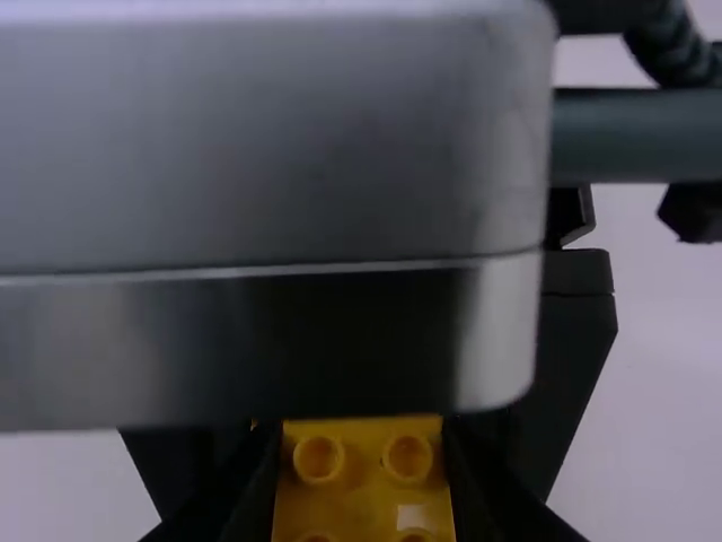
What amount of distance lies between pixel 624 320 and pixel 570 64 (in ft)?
0.624

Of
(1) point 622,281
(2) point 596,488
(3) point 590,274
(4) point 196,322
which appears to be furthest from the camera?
(1) point 622,281

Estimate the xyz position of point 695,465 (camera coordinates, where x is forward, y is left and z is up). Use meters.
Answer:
(0.137, -0.104, -0.059)

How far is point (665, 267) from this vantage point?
186mm

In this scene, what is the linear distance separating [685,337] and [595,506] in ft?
0.257

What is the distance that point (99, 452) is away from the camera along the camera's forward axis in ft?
0.439

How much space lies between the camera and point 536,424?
8.6 centimetres

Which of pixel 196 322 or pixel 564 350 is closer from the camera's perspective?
pixel 196 322

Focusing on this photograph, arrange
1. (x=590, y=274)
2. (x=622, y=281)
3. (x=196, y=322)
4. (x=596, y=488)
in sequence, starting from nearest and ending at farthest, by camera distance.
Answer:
(x=196, y=322)
(x=590, y=274)
(x=596, y=488)
(x=622, y=281)

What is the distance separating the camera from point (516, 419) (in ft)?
0.284

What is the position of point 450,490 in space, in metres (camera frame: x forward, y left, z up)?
(0.079, -0.016, -0.039)

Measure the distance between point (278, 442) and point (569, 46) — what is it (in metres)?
0.320

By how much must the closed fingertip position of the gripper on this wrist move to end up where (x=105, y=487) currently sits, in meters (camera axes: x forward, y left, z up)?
(0.033, 0.076, -0.027)

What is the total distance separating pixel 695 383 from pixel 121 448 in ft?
0.632

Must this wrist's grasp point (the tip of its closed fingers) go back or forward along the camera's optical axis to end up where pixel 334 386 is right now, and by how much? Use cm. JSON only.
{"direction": "back", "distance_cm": 6.2}

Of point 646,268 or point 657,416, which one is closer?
point 657,416

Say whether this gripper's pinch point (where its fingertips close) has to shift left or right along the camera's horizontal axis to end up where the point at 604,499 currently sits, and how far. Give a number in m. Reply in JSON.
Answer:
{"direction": "right", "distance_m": 0.071}

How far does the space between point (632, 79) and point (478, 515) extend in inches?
11.96

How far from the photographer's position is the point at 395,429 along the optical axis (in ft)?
0.279

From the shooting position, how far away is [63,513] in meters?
0.124

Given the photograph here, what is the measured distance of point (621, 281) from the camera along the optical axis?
180 mm

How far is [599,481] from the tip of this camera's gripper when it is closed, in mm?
85

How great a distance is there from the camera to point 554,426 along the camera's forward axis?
87mm

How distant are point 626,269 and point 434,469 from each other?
0.146 m

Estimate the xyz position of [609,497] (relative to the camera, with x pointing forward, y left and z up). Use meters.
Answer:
(0.130, -0.074, -0.066)

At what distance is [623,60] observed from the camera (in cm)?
28.5

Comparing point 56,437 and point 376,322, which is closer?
point 376,322
